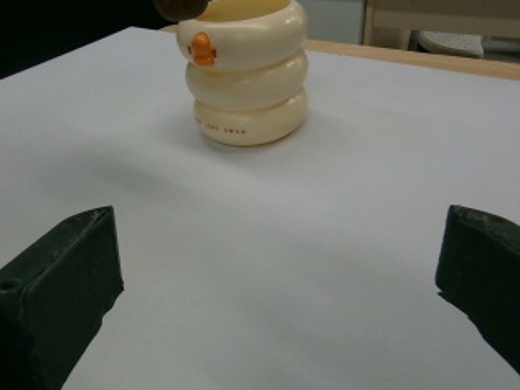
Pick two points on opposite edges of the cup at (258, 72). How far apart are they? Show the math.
True size: about 9.6 cm
Opposite edges: (185, 72), (306, 72)
Size in pixels = 306 - 185 = 121 px
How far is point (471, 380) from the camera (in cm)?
15.2
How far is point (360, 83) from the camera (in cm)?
37.9
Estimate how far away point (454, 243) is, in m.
0.087
